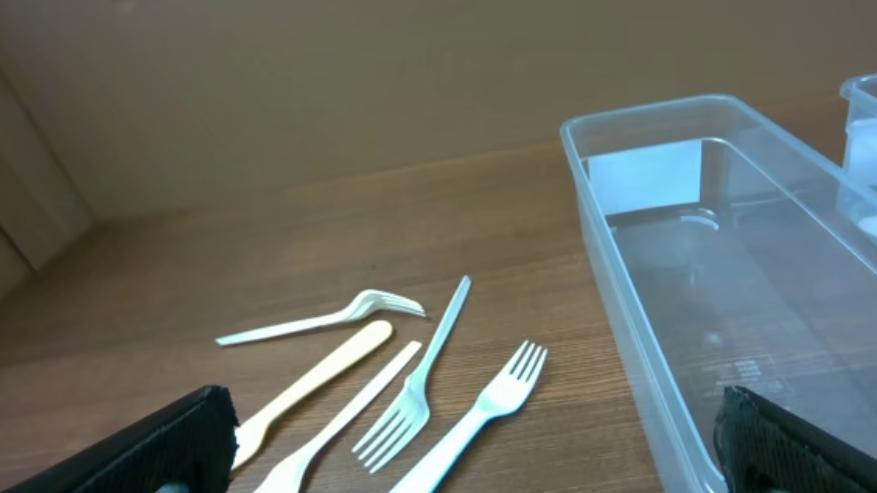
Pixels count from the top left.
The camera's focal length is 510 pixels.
### Is the white handle seen at (369, 339) to the gripper's left or to its right?
left

### So how far away from us is the white handle seen at (369, 339) in this picture? Don't use digits.
thirty-seven centimetres

